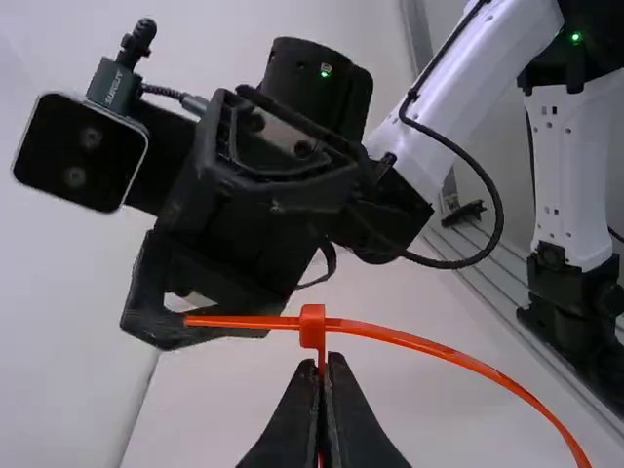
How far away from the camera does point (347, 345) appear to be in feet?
2.280

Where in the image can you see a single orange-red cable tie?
[312, 327]

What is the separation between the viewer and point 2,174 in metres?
0.617

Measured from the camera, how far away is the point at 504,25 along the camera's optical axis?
27.7 centimetres

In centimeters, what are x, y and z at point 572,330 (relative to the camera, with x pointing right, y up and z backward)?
(30.3, -11.1, -45.3)

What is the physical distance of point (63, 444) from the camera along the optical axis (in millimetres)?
544

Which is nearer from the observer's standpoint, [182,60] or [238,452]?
[238,452]

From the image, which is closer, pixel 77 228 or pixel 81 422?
pixel 81 422

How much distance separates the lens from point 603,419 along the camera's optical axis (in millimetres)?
440

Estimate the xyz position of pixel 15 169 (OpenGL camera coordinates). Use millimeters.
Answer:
(-123, 28, -152)

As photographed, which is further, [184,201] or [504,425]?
[504,425]

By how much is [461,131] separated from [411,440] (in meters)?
0.405

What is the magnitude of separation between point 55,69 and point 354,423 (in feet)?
3.197

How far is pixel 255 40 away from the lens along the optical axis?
80.1 centimetres

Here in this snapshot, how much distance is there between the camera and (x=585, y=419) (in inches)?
17.64

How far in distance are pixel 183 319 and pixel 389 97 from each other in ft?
2.853

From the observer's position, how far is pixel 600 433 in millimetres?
429

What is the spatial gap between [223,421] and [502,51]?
2.081 ft
